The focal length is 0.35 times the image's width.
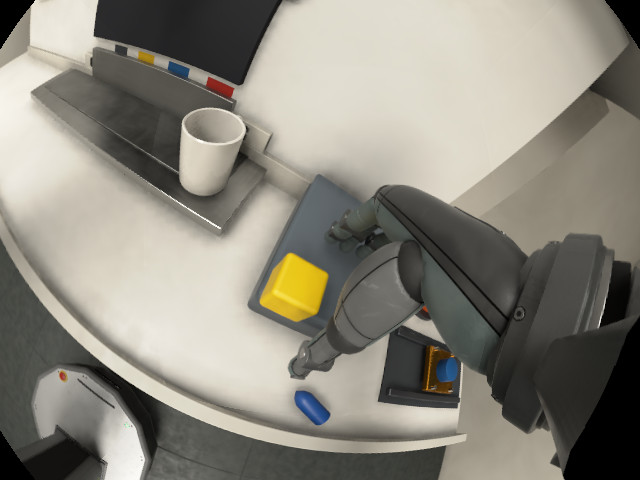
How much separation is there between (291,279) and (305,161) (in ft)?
0.763

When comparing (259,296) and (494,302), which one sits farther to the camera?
(259,296)

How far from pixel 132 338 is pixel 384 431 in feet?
1.259

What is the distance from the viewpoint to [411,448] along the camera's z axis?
234 mm

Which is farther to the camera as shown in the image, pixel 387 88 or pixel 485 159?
pixel 485 159

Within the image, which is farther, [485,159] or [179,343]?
[485,159]

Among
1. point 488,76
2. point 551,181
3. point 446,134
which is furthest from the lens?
point 551,181

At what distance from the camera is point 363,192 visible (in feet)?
1.206

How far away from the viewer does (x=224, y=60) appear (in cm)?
22.9

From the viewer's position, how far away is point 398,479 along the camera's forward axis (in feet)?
2.913

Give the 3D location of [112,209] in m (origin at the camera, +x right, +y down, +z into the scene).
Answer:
(-0.294, -0.043, 0.220)

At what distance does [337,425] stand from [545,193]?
1061 mm

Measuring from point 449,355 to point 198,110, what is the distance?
1.964 feet

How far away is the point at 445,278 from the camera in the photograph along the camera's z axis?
64 millimetres

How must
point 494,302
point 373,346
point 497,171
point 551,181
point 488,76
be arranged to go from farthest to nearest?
point 551,181, point 497,171, point 373,346, point 488,76, point 494,302

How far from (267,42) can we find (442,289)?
1.101 ft

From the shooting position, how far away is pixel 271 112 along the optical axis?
0.973 feet

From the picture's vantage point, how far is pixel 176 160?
0.912 ft

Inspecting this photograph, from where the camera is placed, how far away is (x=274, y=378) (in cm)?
24.0

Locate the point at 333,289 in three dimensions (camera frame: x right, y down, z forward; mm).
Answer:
(16, 57, 256)

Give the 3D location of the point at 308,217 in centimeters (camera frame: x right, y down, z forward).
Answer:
(-1.5, -2.9, 28.9)

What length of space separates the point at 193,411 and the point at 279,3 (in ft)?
1.563

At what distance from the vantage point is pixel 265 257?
1.043 feet
